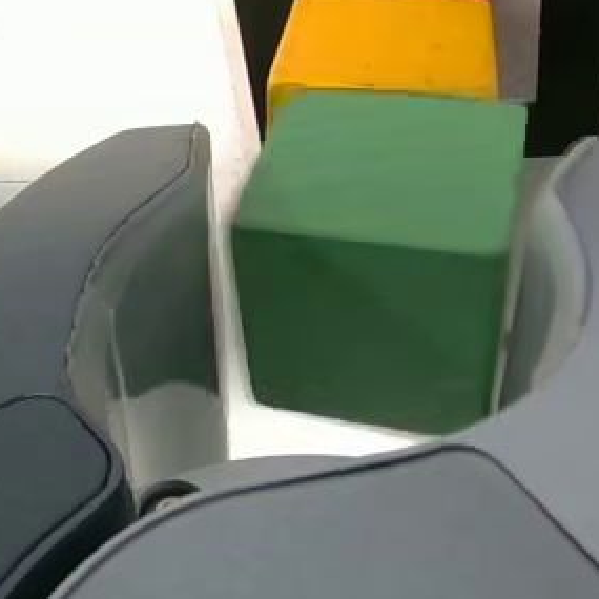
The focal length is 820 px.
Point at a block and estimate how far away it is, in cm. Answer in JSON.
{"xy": [377, 40], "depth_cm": 15.7}
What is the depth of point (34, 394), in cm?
7.5
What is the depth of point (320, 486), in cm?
6.0
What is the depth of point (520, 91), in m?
0.23
